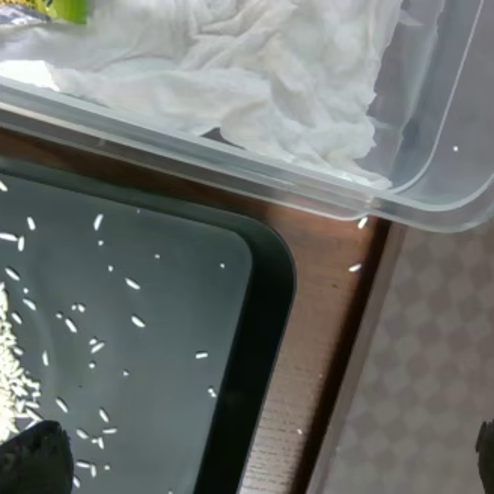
> Find the depth of the white tissue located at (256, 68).
A) 4 inches
B) 8 inches
B)
> Looking at this frame, should the TCP go left to align with the black tray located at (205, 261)?
A) Yes
B) No
A)
> Estimate the camera's range to the black tray.
A) 16 inches
B) 9 inches
B)
